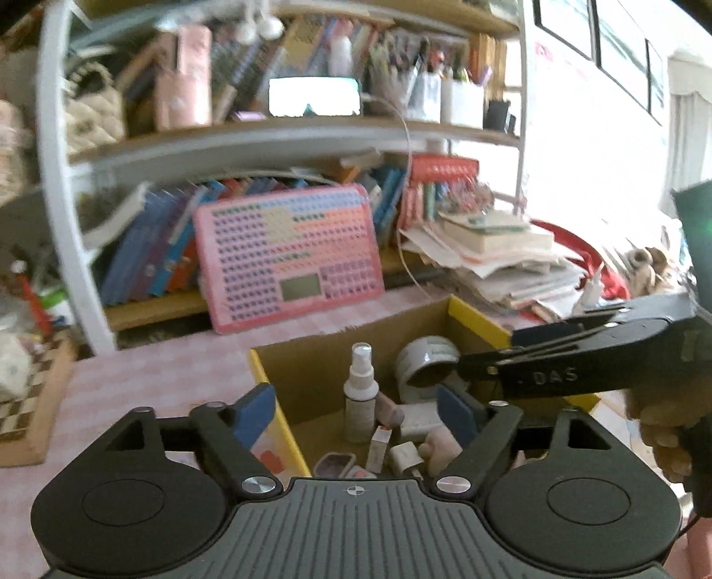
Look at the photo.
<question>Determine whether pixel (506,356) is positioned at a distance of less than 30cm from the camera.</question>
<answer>Yes</answer>
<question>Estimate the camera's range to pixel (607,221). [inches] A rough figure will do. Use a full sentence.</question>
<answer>The camera sees pixel (607,221) at a depth of 51in.</answer>
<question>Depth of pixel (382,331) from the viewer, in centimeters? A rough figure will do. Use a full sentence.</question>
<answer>Along the camera's viewing axis, pixel (382,331) is 35cm out.</answer>
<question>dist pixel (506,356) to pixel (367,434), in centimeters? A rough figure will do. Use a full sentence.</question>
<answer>Measured point to point, pixel (506,356) and pixel (367,434) are 21cm apart.</answer>
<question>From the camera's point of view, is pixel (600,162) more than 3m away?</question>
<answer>No</answer>
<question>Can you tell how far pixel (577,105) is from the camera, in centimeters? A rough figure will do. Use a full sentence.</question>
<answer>In this image, the depth of pixel (577,105) is roughly 110cm.</answer>
